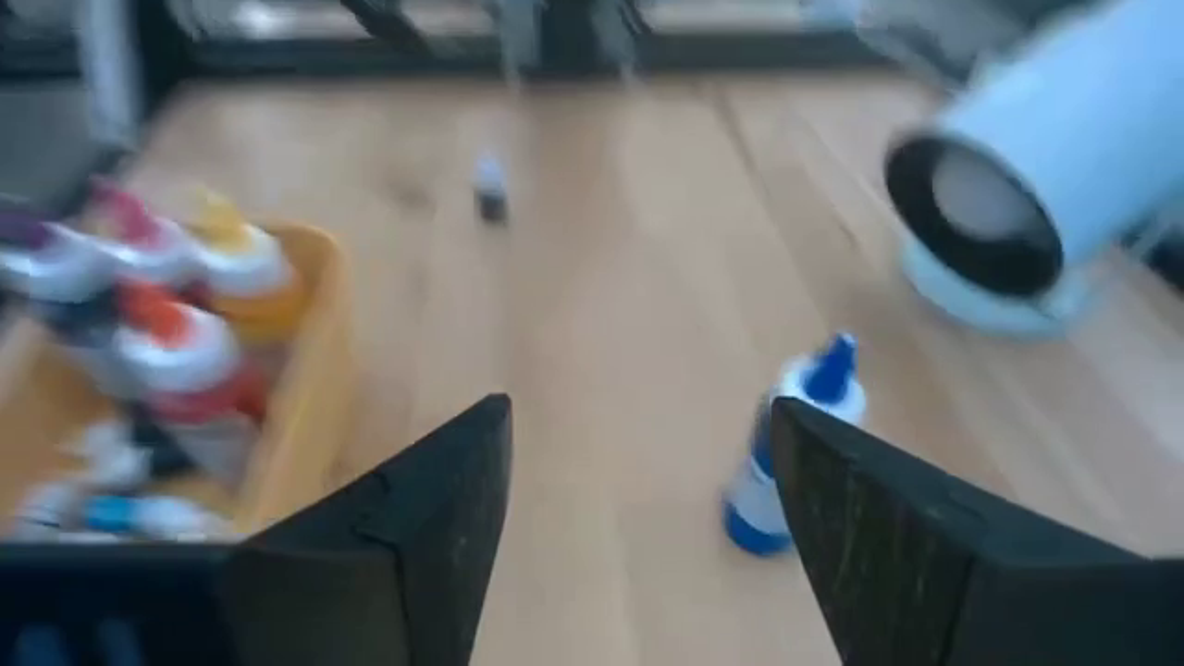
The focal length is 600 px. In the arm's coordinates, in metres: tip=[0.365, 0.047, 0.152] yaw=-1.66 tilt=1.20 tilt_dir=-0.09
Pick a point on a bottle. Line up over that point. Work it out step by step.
Bottle: at (755, 496)
Where the gripper would land: below the picture
Offset right in the picture ≈ 0.052 m
Offset up in the picture ≈ 0.061 m
Picture right, in the arm's axes = (cos(yaw), sin(yaw)) = (cos(-1.66), sin(-1.66)) = (-0.089, -0.996)
Picture up, in the arm's axes = (-sin(yaw), cos(yaw)) = (0.996, -0.089)
Move = offset right × picture right + offset up × picture up = 0.052 × (-0.089, -0.996) + 0.061 × (0.996, -0.089) = (0.056, -0.057) m
New position = tip + move = (0.365, 0.047) + (0.056, -0.057) = (0.421, -0.010) m
Length of the move = √(0.056² + (-0.057)²) = 0.080 m
Lined up before moving (within 0.02 m)? 0.080 ≥ 0.02, so no
